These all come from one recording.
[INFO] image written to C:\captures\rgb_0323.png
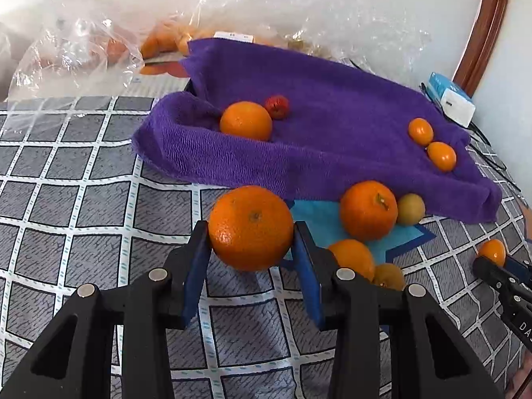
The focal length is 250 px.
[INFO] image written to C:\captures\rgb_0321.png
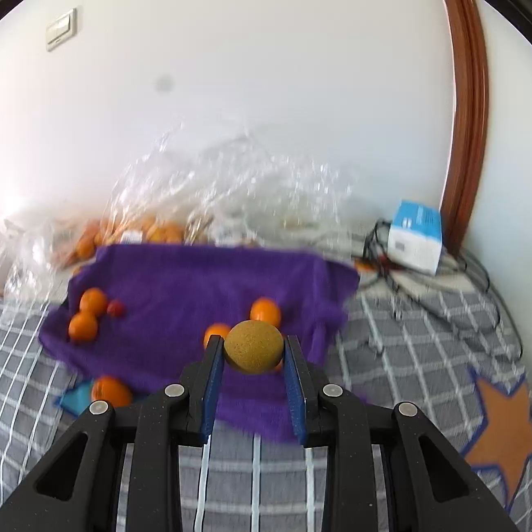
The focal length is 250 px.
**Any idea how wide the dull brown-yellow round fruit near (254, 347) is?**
2.7 cm

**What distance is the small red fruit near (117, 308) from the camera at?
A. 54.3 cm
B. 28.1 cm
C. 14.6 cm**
B. 28.1 cm

